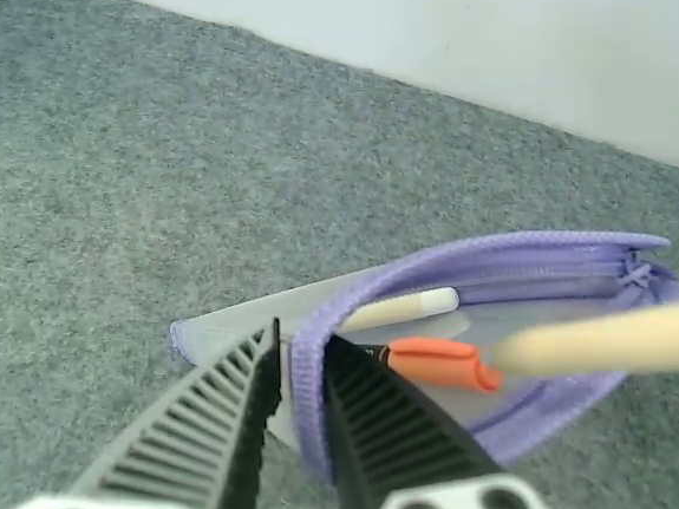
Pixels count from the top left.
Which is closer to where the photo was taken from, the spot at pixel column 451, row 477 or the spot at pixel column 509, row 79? the spot at pixel column 451, row 477
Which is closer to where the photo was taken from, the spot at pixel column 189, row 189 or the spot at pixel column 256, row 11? the spot at pixel column 189, row 189
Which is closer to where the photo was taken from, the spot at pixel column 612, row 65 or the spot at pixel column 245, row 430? the spot at pixel column 245, row 430
